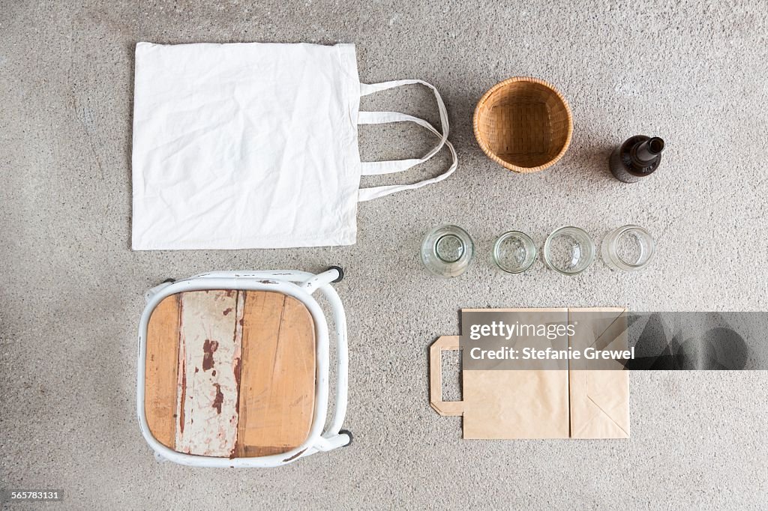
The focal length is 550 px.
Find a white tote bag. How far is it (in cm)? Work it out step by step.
Location: (255, 146)
Endpoints: (133, 153), (446, 134)
Size in the image = sqrt((446 - 133)^2 + (153 - 134)^2) = 314 px
True size: about 55.0 cm
Depth = focal length * true size / size in the image = 550 * 55.0 / 314 = 96.3 cm
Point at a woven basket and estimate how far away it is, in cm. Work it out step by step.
Location: (523, 124)
Endpoints: (477, 106), (570, 141)
Size in the image = sqrt((570 - 477)^2 + (141 - 106)^2) = 99 px
True size: about 17.1 cm
Depth = focal length * true size / size in the image = 550 * 17.1 / 99 = 95.0 cm
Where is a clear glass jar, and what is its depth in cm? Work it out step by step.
Location: (628, 249)
Endpoints: (602, 252), (655, 243)
Size in the image = sqrt((655 - 602)^2 + (252 - 243)^2) = 54 px
True size: about 9.4 cm
Depth = focal length * true size / size in the image = 550 * 9.4 / 54 = 95.7 cm
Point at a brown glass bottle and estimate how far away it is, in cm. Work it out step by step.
Location: (636, 158)
Endpoints: (613, 173), (663, 140)
Size in the image = sqrt((663 - 613)^2 + (173 - 140)^2) = 60 px
True size: about 10.1 cm
Depth = focal length * true size / size in the image = 550 * 10.1 / 60 = 92.6 cm
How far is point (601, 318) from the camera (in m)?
0.967
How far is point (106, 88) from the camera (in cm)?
99.7
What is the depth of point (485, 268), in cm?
97.2
